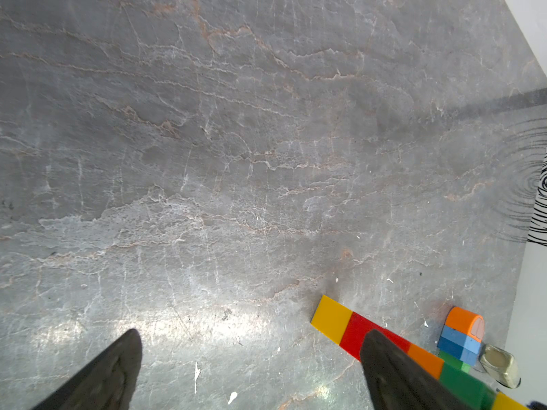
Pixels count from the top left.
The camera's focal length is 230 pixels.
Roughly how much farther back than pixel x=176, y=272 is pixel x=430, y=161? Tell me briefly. by 177mm
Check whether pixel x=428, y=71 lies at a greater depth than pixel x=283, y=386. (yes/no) Yes
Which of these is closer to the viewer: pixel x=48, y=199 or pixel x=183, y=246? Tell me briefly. Pixel x=48, y=199 is the nearer one.
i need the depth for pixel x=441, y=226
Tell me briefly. Its depth is about 378mm.
